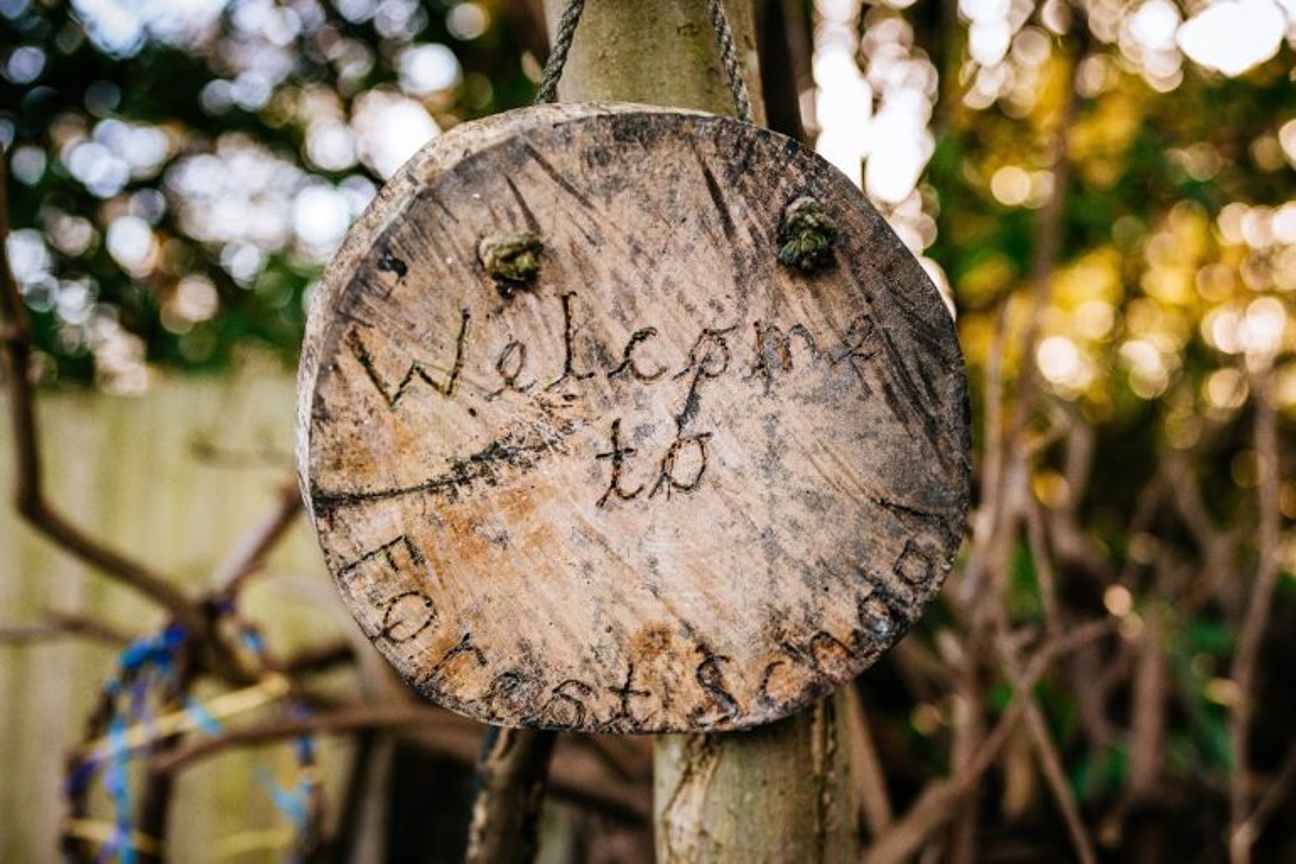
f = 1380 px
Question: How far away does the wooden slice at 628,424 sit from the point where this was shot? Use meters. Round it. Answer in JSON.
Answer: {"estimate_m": 0.51}

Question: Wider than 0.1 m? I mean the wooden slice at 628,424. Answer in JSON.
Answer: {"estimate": true}

